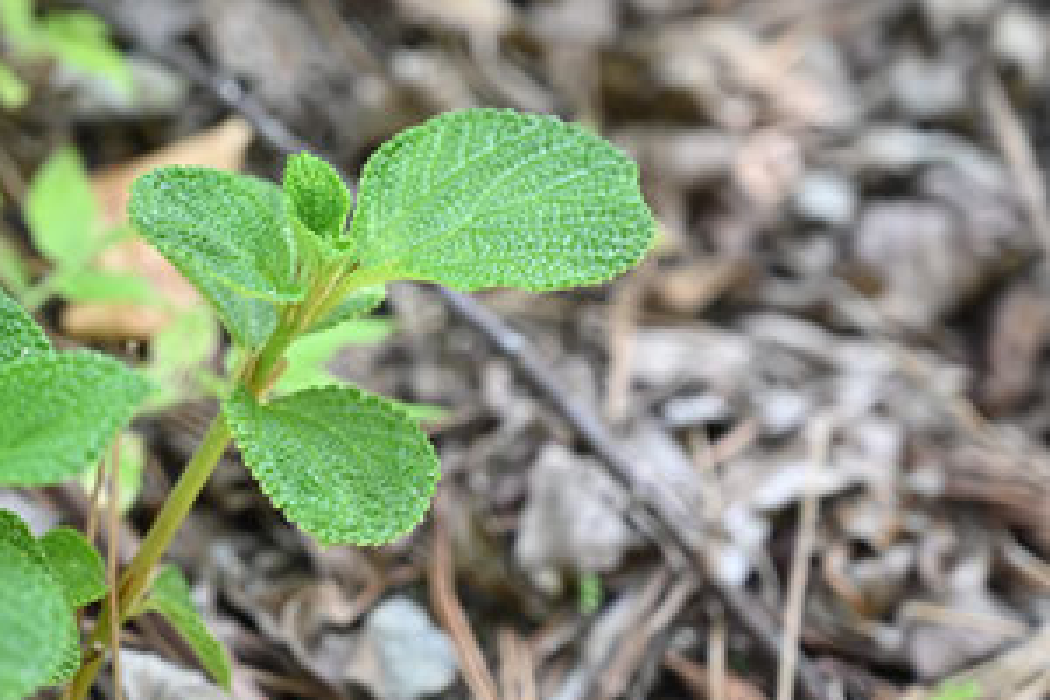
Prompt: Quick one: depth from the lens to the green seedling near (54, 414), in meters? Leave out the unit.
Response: 0.234

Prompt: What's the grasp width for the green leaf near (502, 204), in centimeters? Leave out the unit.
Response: 2.1

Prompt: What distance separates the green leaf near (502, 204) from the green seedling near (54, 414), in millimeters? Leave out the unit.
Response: 61

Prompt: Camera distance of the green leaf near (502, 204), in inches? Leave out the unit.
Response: 10.1

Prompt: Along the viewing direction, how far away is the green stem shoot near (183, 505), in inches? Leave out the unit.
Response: 10.5

